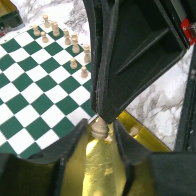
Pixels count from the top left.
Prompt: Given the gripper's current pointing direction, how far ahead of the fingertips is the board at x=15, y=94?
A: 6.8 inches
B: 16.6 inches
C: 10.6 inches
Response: A: 6.8 inches

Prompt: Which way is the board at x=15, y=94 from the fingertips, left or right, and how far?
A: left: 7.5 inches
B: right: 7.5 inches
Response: A: left: 7.5 inches

